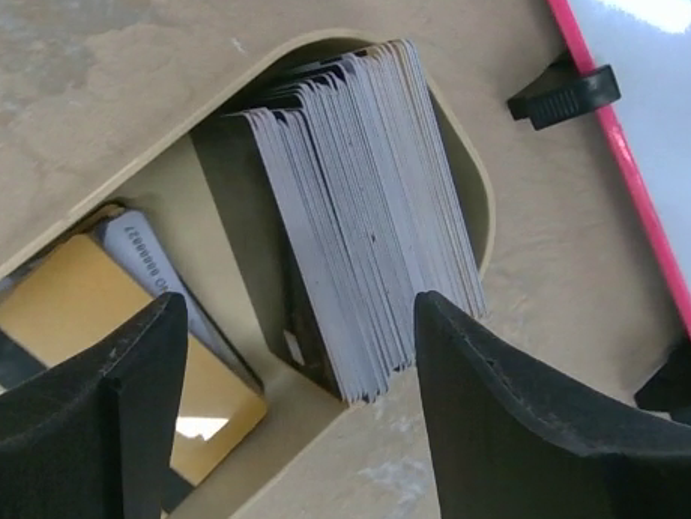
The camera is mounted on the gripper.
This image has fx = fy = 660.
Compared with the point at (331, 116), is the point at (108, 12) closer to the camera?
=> no
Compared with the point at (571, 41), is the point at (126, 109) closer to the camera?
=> yes
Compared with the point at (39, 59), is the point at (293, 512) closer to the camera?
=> no
